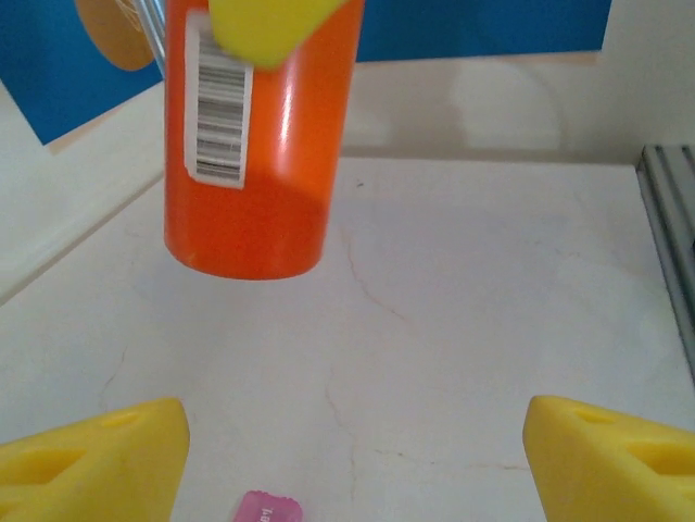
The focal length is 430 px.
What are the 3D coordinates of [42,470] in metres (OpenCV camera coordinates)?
(-0.048, 0.033, 0.067)

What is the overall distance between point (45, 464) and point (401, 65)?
25.71 inches

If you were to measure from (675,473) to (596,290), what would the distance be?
374 millimetres

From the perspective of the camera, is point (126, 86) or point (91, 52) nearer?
point (91, 52)

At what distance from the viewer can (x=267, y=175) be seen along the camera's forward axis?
0.11 m

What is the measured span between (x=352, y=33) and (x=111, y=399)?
39.1 centimetres

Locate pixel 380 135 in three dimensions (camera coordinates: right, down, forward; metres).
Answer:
(0.053, -0.205, 0.701)

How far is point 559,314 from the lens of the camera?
1.242ft

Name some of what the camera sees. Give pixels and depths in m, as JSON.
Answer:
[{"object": "bottle", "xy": [255, 141], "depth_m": 0.109}, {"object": "pink box", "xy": [266, 508], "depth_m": 0.267}]

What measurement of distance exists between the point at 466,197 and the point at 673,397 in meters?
0.31

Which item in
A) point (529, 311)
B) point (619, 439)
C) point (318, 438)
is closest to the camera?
point (619, 439)

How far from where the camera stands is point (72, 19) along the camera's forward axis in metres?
0.58

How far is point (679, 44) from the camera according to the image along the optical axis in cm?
49.9

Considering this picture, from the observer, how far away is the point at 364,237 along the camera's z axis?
1.686ft

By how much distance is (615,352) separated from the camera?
340 millimetres

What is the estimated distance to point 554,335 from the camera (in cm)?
36.2

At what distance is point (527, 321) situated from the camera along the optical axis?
37.9 centimetres

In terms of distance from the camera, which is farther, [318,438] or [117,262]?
[117,262]
